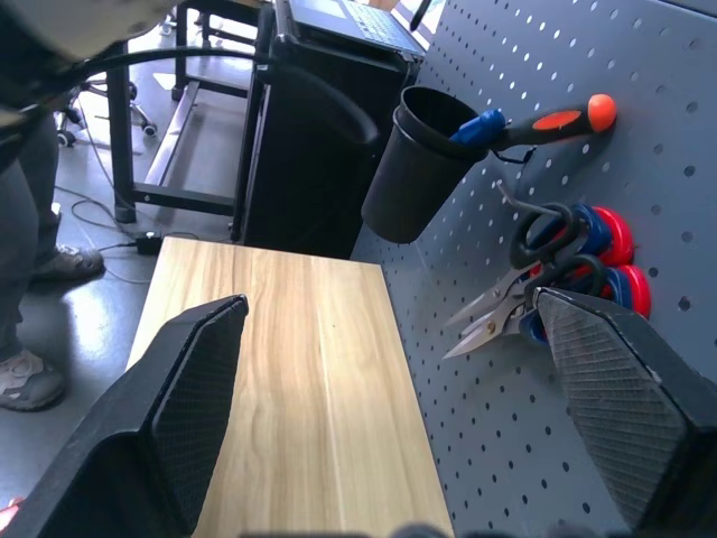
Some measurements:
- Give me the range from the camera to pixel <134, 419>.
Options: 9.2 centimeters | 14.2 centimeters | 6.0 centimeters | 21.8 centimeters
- 6.0 centimeters
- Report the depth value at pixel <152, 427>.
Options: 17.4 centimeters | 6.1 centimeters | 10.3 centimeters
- 6.1 centimeters
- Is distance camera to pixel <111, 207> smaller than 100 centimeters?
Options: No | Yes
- No
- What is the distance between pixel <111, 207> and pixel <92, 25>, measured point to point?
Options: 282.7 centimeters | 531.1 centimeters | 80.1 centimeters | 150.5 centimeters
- 150.5 centimeters
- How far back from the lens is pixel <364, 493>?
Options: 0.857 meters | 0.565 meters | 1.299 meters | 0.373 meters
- 0.373 meters
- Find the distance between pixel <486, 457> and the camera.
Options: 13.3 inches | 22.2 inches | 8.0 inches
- 13.3 inches
